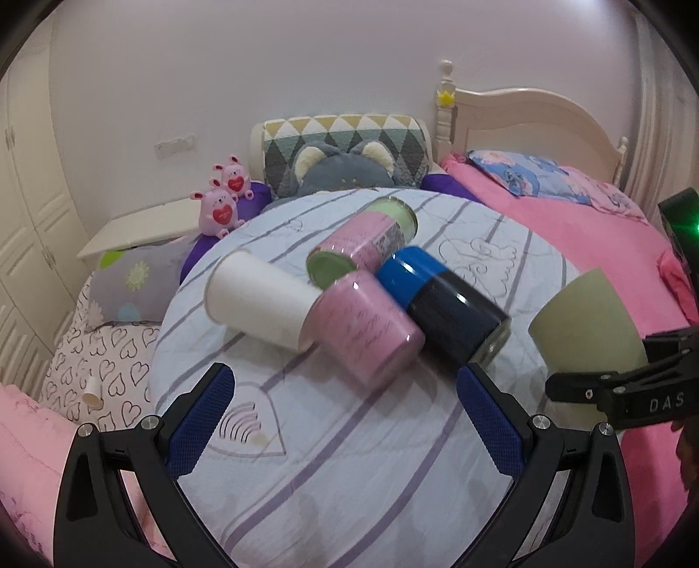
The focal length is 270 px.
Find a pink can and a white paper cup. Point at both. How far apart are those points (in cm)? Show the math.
Pink can: pixel (355, 318), depth ≈ 17.7 cm
White paper cup: pixel (248, 294), depth ≈ 19.7 cm
Gap in the image plane ≈ 8.1 cm
Depth gap = 19.7 - 17.7 = 2.0 cm
Total distance = √(gap in the image plane² + depth gap²) = √(8.1² + 2.0²) = 8.3 cm
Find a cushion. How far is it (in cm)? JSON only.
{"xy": [134, 285], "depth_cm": 77.1}
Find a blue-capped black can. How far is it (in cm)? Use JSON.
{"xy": [467, 328], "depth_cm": 17.0}
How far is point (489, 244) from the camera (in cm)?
34.1
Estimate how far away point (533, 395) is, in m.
0.173
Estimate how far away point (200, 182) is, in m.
1.154
